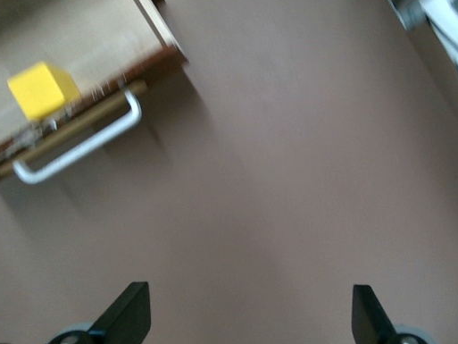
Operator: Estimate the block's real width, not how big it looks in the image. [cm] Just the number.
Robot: 6.4
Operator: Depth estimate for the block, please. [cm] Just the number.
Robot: 37.0
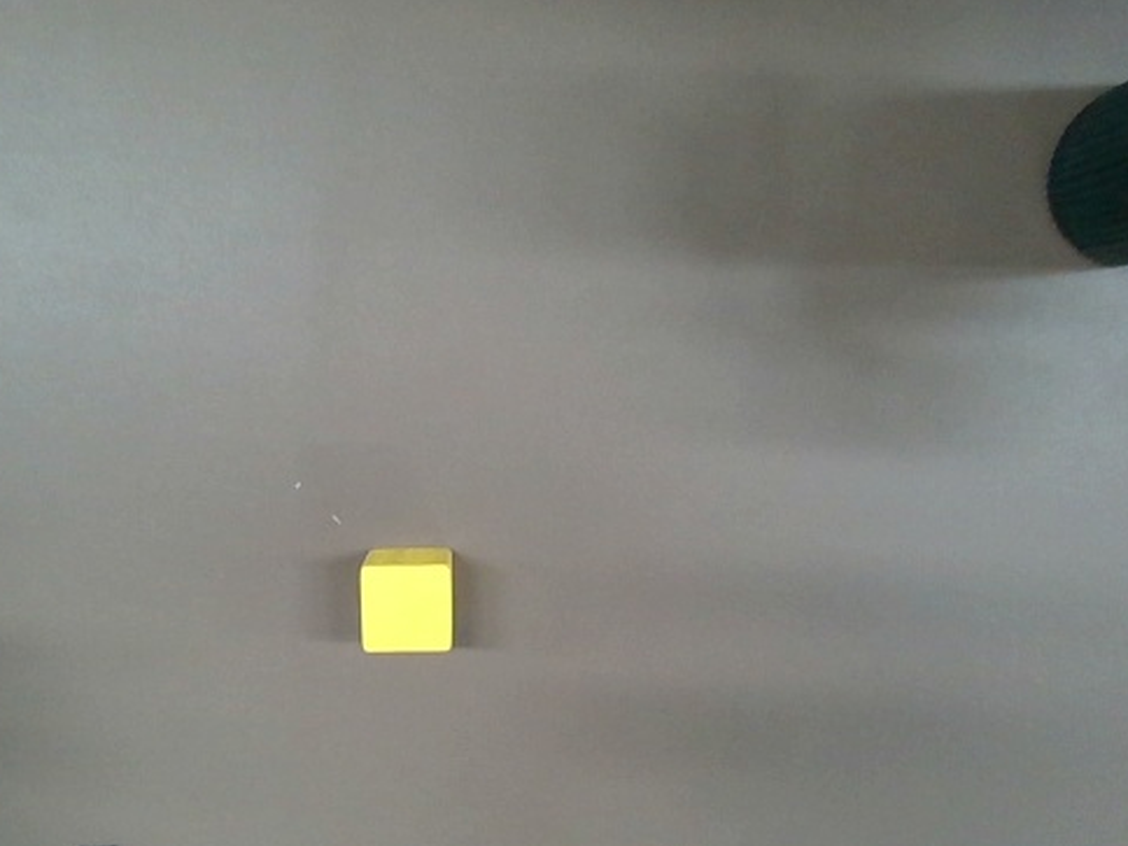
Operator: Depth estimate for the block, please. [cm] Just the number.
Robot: 49.6
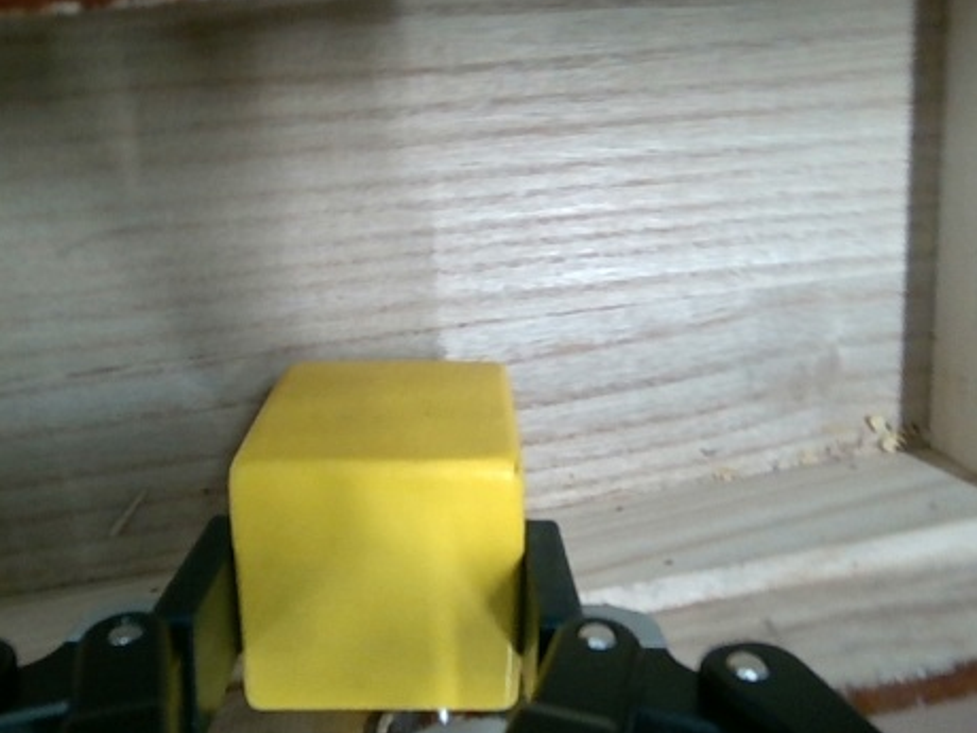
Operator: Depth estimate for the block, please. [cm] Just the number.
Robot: 13.9
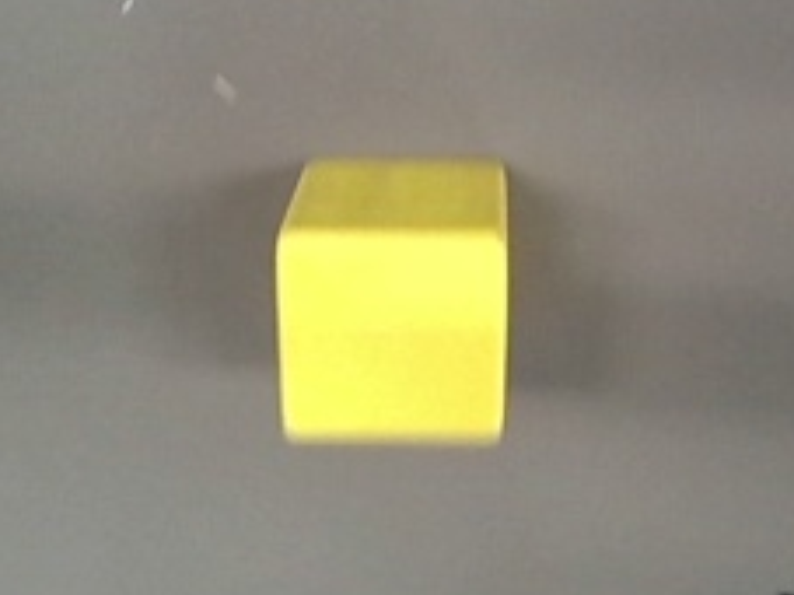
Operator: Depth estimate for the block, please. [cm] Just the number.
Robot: 29.0
